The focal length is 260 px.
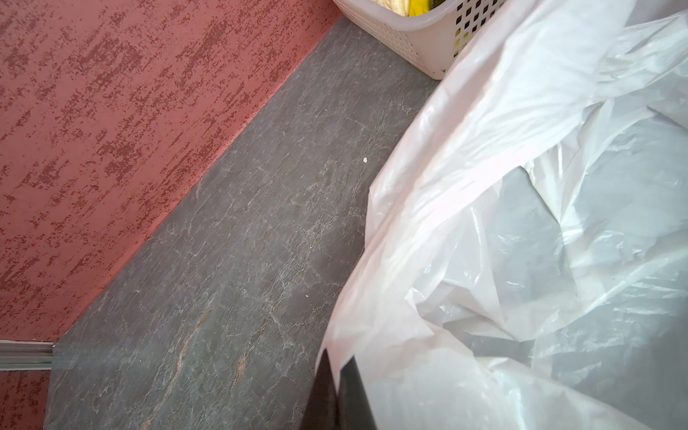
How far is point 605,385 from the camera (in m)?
0.166

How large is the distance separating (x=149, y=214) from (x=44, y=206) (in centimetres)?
14.3

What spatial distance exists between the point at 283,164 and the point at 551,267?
0.344m

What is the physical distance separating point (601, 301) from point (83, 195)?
67.7 centimetres

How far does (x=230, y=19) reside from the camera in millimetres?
419

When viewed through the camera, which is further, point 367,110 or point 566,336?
point 367,110

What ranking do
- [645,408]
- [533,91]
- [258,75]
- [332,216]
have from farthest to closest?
1. [258,75]
2. [332,216]
3. [645,408]
4. [533,91]

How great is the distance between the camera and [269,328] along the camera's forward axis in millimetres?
302

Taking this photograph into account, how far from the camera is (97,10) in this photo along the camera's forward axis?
0.330m

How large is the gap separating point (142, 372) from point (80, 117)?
1.202ft

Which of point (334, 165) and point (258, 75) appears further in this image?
point (258, 75)

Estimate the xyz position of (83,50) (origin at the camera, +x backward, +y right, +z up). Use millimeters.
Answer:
(-342, -357, 211)

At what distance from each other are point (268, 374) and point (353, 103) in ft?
1.143

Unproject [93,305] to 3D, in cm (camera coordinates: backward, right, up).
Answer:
(-50.6, -50.1, -16.9)

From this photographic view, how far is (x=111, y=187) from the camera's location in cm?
45.0

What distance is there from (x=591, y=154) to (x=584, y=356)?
0.138 meters

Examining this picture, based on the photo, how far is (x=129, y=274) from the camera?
0.487 m

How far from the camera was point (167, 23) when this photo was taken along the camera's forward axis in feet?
1.236

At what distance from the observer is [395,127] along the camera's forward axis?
0.332 m

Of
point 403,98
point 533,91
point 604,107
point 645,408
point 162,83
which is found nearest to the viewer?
point 533,91

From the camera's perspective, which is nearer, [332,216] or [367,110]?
[332,216]

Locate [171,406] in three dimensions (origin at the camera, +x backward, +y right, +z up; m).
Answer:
(-0.321, -0.217, -0.225)

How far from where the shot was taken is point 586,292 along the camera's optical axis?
0.184 metres
